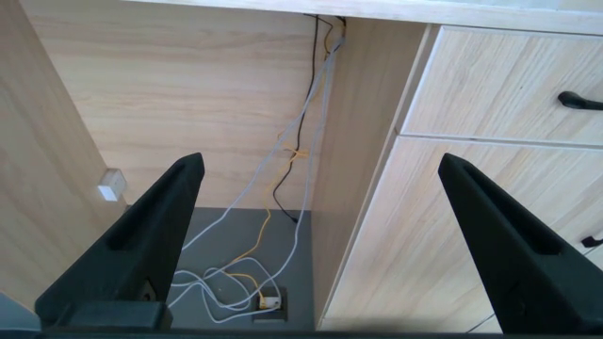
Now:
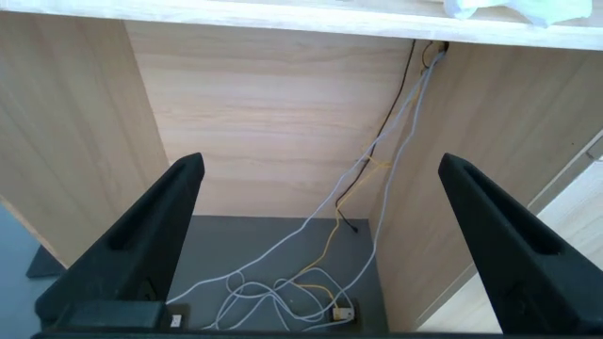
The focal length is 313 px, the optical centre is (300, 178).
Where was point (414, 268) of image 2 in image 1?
[325, 257]
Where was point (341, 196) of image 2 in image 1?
[277, 186]
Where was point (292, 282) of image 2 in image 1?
[223, 271]
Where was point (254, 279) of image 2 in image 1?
[184, 267]
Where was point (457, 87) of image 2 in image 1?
[347, 72]
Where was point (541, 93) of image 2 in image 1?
[378, 72]
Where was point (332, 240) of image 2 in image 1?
[269, 231]
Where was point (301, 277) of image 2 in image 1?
[232, 266]
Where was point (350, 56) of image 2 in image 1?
[255, 43]
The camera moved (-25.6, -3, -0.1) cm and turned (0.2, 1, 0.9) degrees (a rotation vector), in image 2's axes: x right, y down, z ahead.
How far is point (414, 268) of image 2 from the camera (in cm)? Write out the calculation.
Same point in image 1: (325, 257)
Lens distortion: small
Corrected for the turn = (325, 257) rotated by (-0.2, -1, -0.9) degrees = (321, 258)
Disparity in x = 321 - 414 = -93 px
Pixels from centre = 321 - 300 = 21 px
Depth = (focal length · move right - pixels from centre · move ahead) / disparity = (313 · (-25.6) - 21 · (-0.1)) / (-93) = (-8012.8 - (-2.1)) / (-93) = -8010.7 / (-93) = 86.1 cm
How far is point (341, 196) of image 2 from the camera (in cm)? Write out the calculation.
Same point in image 1: (277, 186)
Lens distortion: small
Corrected for the turn = (277, 186) rotated by (-0.2, -1, -0.9) degrees = (272, 188)
Disparity in x = 272 - 341 = -69 px
Pixels from centre = 272 - 300 = -28 px
Depth = (focal length · move right - pixels from centre · move ahead) / disparity = (313 · (-25.6) - (-28) · (-0.1)) / (-69) = (-8012.8 - 2.8) / (-69) = -8015.6 / (-69) = 116.2 cm
